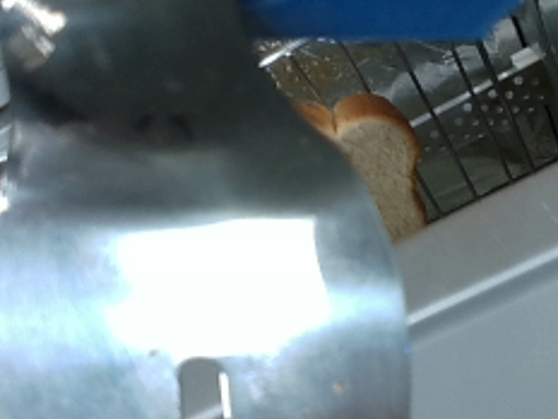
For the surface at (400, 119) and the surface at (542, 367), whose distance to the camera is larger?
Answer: The surface at (400, 119).
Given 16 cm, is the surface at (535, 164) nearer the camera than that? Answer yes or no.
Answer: No.
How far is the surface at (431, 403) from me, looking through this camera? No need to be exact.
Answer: 23 cm.
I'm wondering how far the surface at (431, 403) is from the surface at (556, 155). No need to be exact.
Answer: 20 cm.
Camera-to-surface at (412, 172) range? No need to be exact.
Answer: 30 cm.
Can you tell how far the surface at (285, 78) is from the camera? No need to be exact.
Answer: 34 cm.
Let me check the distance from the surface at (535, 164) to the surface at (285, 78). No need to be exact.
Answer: 14 cm.
